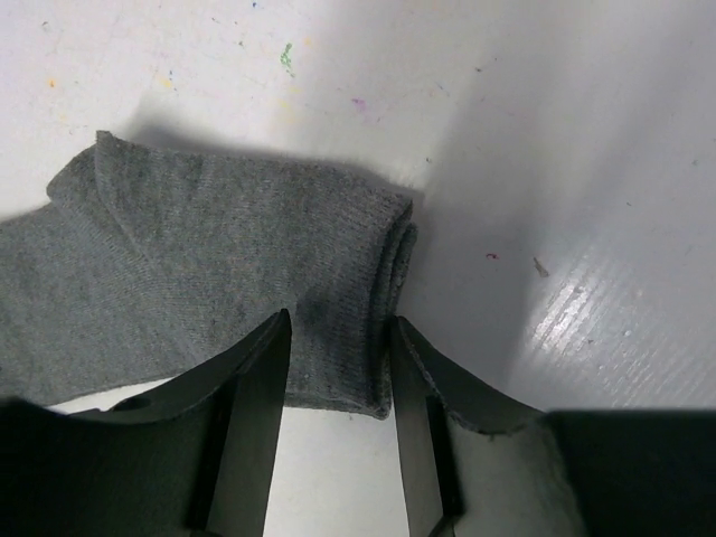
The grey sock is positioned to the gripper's left.
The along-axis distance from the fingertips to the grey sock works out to 3 centimeters.
